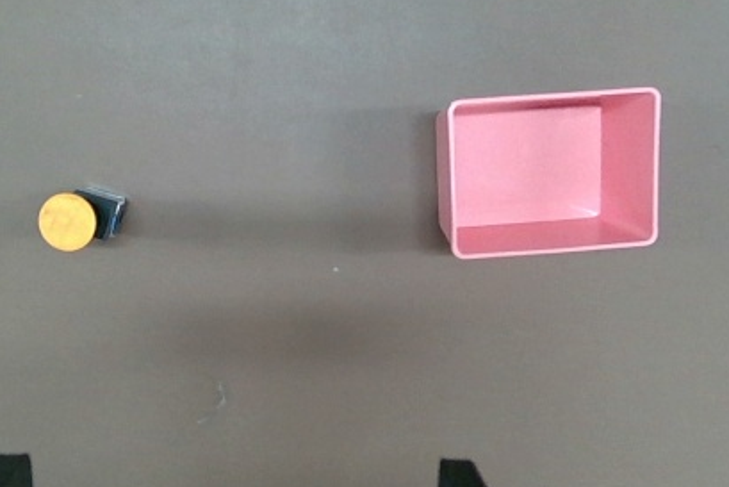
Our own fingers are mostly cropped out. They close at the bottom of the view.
Operator: How far is it, along the gripper's heading, from the fingertips to the pink box seen at <551, 232>?
Robot: 35.3 cm.
Operator: In this wrist-cam shot, is the pink box seen at <551, 232> right of the fingers?
Robot: Yep.
Operator: How far sideways, vertically and forward or back is the yellow button seen at <66, 220> from the tool tip?
Robot: Left: 13.3 cm, up: 2.9 cm, forward: 30.1 cm.
